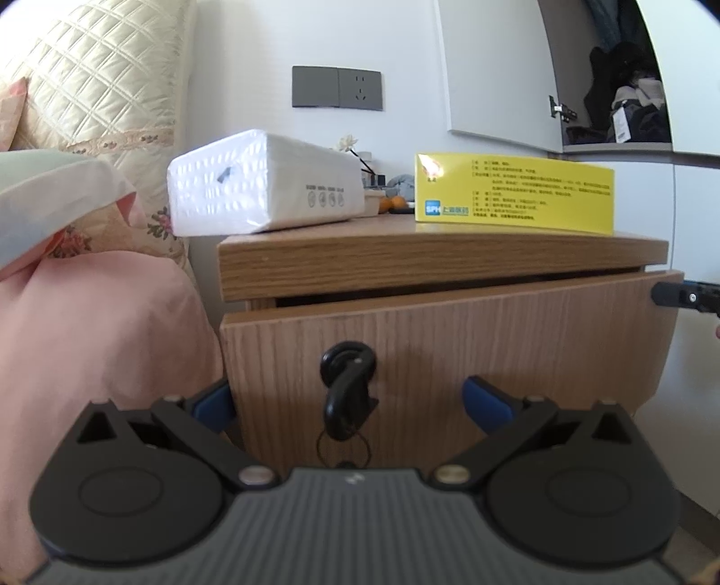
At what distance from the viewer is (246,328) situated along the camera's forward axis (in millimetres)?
113

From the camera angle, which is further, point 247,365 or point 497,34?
point 497,34

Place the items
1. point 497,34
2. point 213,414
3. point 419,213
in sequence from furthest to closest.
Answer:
1. point 497,34
2. point 419,213
3. point 213,414

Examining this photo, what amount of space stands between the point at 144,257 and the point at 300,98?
38.6 centimetres

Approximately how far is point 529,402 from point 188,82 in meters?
0.645

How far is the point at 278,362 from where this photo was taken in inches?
4.66

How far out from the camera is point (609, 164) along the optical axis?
0.528m

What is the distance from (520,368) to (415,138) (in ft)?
1.852

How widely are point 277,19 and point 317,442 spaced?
0.678 metres

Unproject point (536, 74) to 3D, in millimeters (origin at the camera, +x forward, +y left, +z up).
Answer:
(596, -442, 555)

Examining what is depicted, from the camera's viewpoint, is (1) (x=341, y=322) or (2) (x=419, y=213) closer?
(1) (x=341, y=322)

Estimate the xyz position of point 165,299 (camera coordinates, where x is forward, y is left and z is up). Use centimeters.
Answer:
(26.6, 17.5, -0.1)

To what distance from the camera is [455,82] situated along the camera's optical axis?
55.9cm

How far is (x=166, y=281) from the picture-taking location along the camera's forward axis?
0.296m

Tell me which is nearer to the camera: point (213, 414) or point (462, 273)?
point (213, 414)

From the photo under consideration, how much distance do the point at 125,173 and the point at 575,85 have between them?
1.052m

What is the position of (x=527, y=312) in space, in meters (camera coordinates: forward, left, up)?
(0.142, -0.079, -0.006)

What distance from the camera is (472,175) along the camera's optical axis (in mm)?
217

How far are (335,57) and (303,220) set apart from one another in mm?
508

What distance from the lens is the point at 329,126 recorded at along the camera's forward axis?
0.540 m

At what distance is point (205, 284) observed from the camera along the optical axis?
524 millimetres

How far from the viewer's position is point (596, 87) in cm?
62.4

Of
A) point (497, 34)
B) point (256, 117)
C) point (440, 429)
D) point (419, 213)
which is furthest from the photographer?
point (497, 34)
